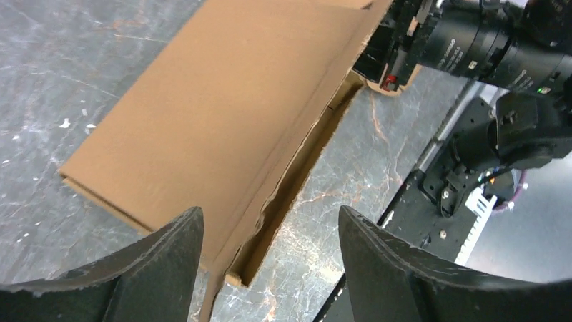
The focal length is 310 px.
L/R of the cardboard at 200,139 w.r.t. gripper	left
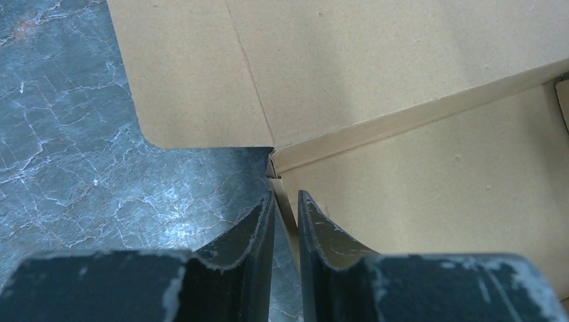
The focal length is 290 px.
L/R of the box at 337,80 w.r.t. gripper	right
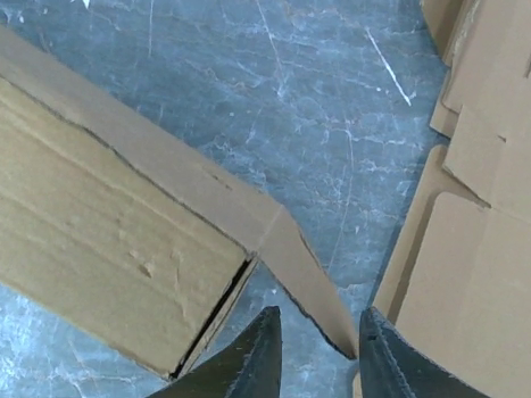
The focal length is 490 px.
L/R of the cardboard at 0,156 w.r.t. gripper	left
